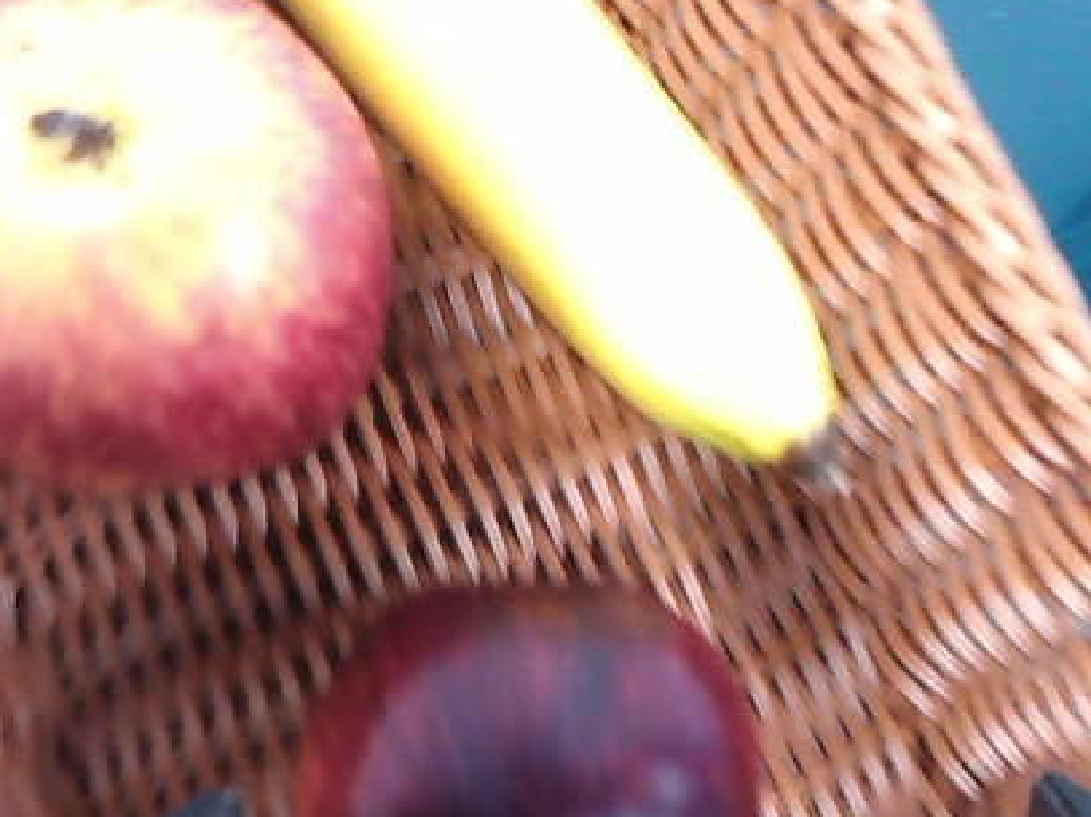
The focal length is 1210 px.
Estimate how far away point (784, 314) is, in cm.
18.5
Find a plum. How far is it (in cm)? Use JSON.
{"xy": [529, 794], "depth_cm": 14.3}
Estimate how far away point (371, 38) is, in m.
0.188
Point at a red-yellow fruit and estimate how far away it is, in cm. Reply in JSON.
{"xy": [116, 212], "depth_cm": 14.7}
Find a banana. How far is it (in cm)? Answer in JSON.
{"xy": [545, 148], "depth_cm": 18.6}
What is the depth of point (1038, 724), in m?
0.191
